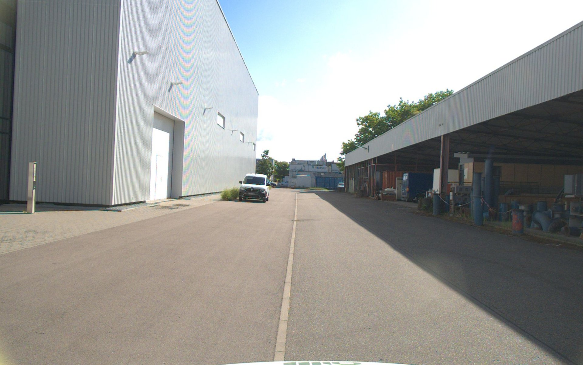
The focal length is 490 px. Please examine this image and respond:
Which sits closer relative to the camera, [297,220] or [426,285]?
[426,285]

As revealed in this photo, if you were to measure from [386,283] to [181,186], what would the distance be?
76.3ft

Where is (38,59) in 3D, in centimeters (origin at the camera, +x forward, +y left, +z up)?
(1818, 955, 423)

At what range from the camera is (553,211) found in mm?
17027

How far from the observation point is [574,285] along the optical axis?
753 cm

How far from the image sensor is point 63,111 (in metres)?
18.3

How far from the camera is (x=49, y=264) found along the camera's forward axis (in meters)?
7.58

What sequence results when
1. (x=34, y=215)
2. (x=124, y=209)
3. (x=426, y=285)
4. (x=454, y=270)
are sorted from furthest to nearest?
(x=124, y=209) → (x=34, y=215) → (x=454, y=270) → (x=426, y=285)

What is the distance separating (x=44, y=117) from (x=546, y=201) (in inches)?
811

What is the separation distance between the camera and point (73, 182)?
18274 mm

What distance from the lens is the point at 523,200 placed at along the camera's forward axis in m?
21.1

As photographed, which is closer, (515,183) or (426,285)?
(426,285)

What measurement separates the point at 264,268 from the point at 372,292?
7.54 ft

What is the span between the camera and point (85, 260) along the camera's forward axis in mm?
8118

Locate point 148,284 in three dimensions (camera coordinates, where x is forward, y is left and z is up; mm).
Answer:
(6718, 2027, -1367)

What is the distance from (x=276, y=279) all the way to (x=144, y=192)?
15913 millimetres

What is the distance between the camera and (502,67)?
1824 centimetres

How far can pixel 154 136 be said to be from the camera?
2539 centimetres

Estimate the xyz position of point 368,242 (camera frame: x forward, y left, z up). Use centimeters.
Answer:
(1249, -184, -152)

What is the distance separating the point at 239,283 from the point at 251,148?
6491cm

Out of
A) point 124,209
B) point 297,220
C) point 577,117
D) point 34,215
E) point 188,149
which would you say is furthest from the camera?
point 188,149

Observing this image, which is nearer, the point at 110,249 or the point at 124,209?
the point at 110,249

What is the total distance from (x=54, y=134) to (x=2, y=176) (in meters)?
2.51
